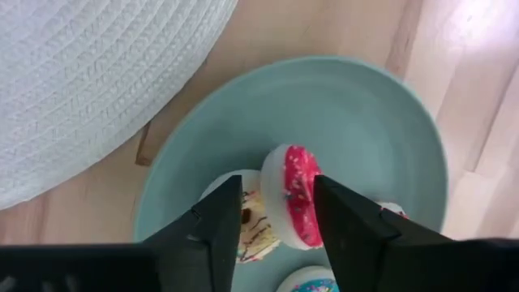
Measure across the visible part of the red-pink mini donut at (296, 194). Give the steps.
Actual size ≈ 4.5 cm
Opposite edges: (289, 145), (292, 246)
Apparent size = √((292 − 289)² + (246 − 145)²) = 101 px
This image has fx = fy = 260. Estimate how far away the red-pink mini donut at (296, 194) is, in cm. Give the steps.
Depth = focal length × actual size ÷ apparent size = 260 × 4.5 ÷ 101 = 11.6 cm
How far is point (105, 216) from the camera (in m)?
0.13
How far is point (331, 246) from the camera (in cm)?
8.8
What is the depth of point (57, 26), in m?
0.11
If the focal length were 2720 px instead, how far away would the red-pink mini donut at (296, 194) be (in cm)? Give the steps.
Depth = focal length × actual size ÷ apparent size = 2720 × 4.5 ÷ 101 = 121.2 cm
